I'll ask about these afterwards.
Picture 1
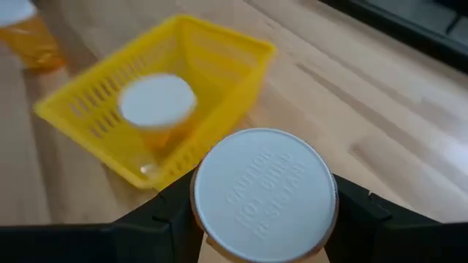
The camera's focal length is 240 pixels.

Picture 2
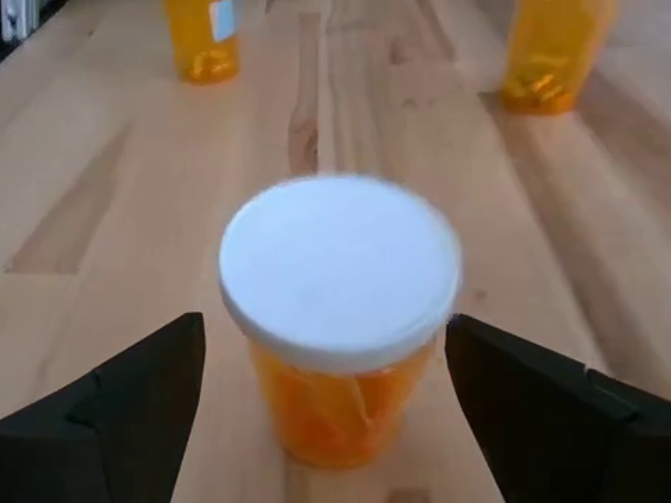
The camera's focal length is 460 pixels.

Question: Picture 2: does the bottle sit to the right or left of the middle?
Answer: Right.

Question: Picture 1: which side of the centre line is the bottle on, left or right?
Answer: Left.

